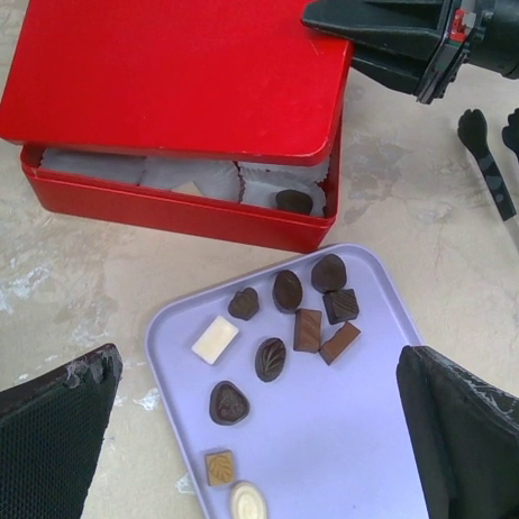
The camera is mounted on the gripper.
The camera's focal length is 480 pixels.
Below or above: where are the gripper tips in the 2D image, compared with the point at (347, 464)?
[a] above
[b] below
a
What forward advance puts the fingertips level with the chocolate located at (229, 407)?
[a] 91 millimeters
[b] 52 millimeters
a
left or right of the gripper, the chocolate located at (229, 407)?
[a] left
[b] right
a
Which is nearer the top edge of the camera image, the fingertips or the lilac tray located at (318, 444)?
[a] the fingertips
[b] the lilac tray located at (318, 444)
a
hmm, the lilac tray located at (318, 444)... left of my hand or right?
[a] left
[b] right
b
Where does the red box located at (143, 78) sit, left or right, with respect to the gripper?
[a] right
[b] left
b
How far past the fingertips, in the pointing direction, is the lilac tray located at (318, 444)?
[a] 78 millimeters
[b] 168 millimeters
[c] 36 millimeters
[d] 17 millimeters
a
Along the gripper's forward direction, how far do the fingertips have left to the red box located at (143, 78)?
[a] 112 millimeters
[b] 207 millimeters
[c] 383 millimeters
b
